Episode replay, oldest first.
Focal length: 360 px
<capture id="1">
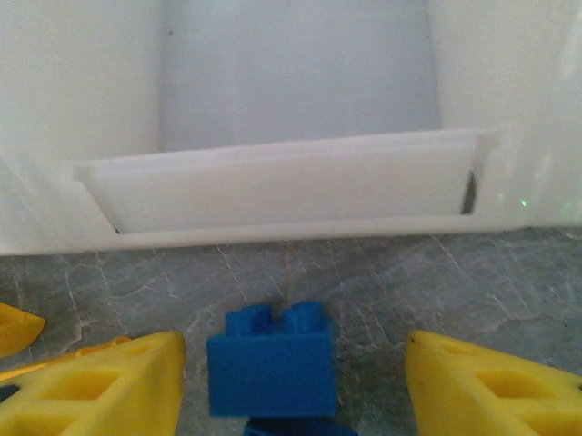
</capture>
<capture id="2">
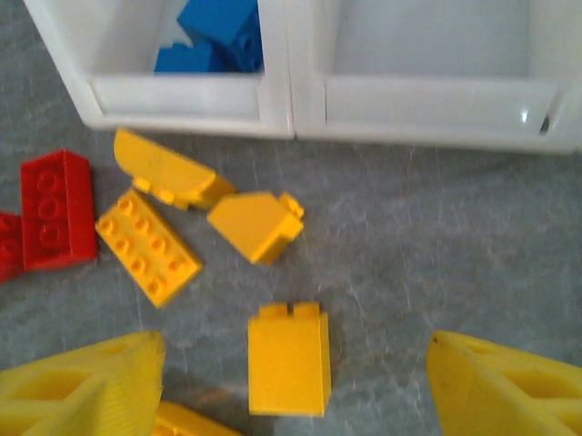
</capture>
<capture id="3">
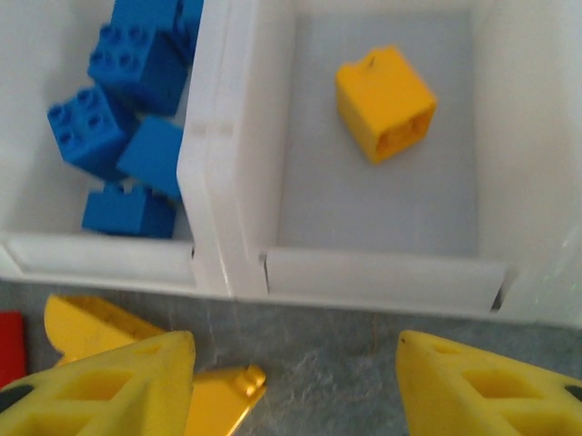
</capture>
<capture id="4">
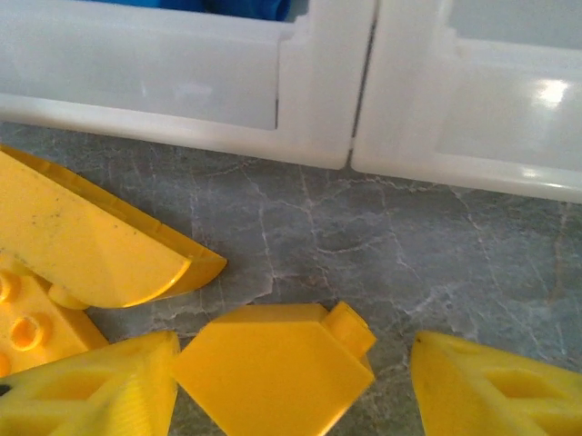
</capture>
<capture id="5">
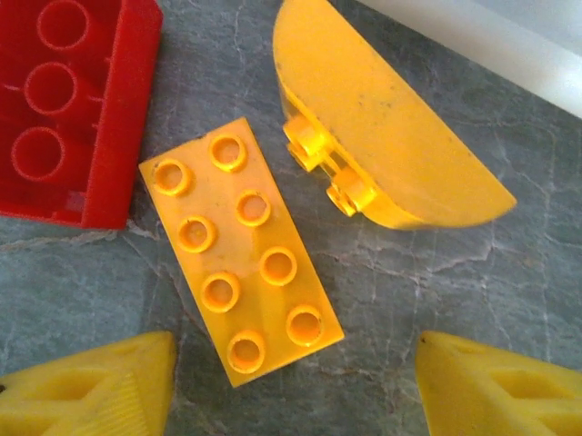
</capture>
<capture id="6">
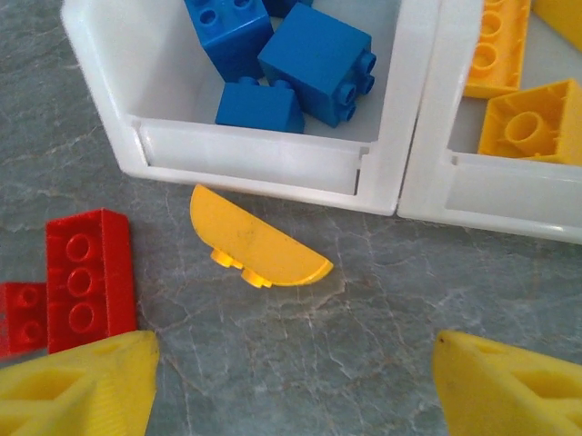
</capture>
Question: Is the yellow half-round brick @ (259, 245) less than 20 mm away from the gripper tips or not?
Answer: no

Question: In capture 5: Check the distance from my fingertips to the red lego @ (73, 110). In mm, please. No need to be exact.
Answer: approximately 81 mm

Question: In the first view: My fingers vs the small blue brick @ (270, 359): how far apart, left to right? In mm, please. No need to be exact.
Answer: 6 mm left

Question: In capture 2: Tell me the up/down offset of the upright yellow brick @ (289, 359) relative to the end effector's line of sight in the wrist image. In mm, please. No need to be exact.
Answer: 46 mm down

